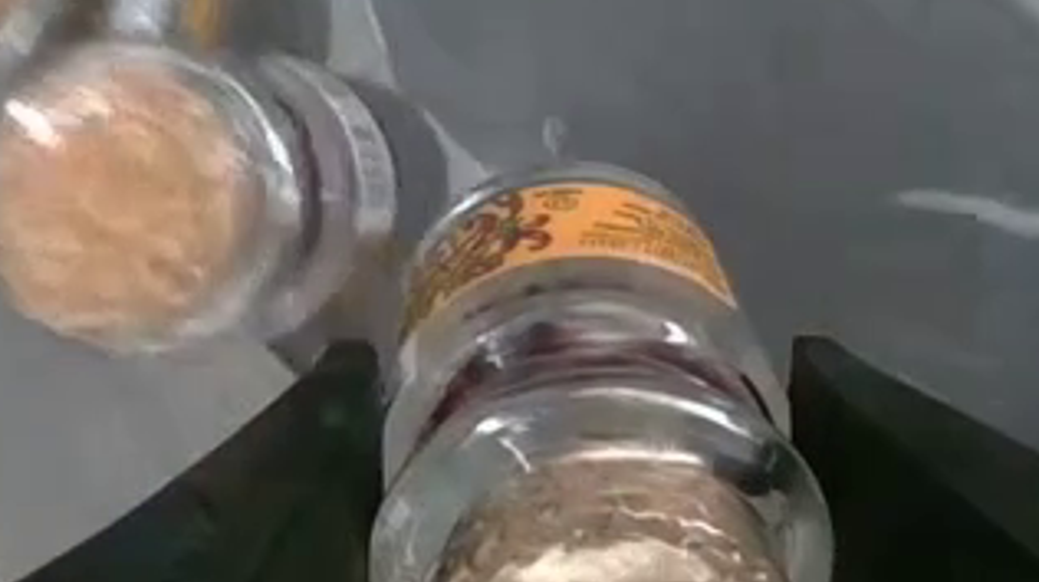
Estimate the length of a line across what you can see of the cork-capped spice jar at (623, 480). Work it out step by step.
Physical size ≈ 3.4 cm
Endpoints: (383, 480), (813, 480)
Size in pixels = 813 - 383 = 430 px
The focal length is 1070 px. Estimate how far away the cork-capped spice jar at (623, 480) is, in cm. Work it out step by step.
Distance = focal length × physical size / size in pixels = 1070 × 3.4 / 430 = 8.5 cm
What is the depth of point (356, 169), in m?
0.15
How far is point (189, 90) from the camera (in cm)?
12.0
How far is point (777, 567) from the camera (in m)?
0.08
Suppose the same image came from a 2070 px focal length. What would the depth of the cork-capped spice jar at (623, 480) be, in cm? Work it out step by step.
Distance = focal length × physical size / size in pixels = 2070 × 3.4 / 430 = 16.4 cm
